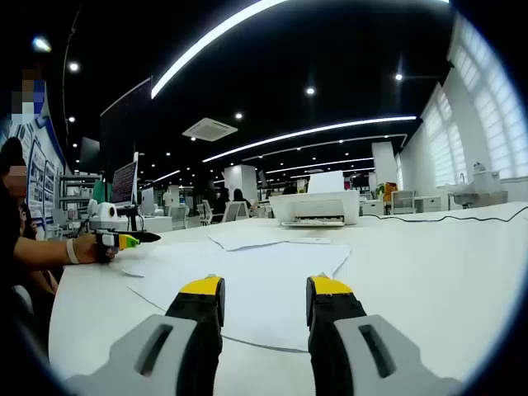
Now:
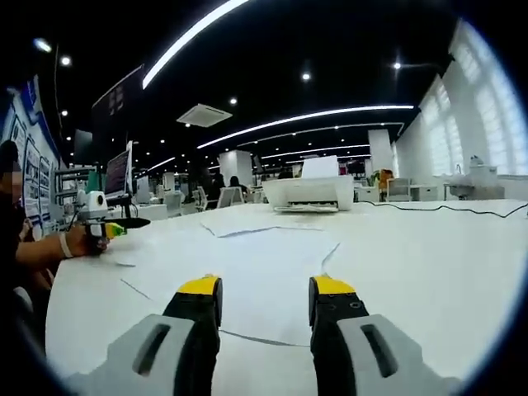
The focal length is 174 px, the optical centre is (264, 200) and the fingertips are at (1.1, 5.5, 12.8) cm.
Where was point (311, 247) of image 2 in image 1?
[318, 260]
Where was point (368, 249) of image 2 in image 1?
[375, 261]
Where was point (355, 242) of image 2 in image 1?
[362, 254]
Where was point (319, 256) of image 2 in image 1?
[329, 270]
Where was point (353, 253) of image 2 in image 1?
[361, 265]
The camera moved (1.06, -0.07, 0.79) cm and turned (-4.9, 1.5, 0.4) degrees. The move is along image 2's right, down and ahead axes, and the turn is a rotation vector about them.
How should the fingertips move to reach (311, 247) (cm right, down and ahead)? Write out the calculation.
Match in image 1: (318, 260)
Lens distortion: small
Without the rotation = (318, 260) rotated by (4.9, -1.5, -0.4) degrees = (312, 243)
Parallax in y = 243 - 247 = -4 px, too small to triangulate
Depth by eye ≈ 31.4 cm
Right of the camera ≈ 8.9 cm
Down from the camera ≈ 8.8 cm
From the fingertips = (right, down, depth) - fingertips = (8.9, 8.8, 31.4) - (1.1, 5.5, 12.8) = (7.8, 3.3, 18.6) cm
Is that point where the fingertips would close? no
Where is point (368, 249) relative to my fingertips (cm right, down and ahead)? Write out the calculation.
Match in image 1: (375, 261)
Lens distortion: too large to triangulate
Depth by eye ≈ 25.8 cm
Right of the camera ≈ 18.3 cm
Down from the camera ≈ 8.6 cm
From the fingertips = (right, down, depth) - fingertips = (18.3, 8.6, 25.8) - (1.1, 5.5, 12.8) = (17.2, 3.1, 13.0) cm
Is that point where the fingertips would close? no
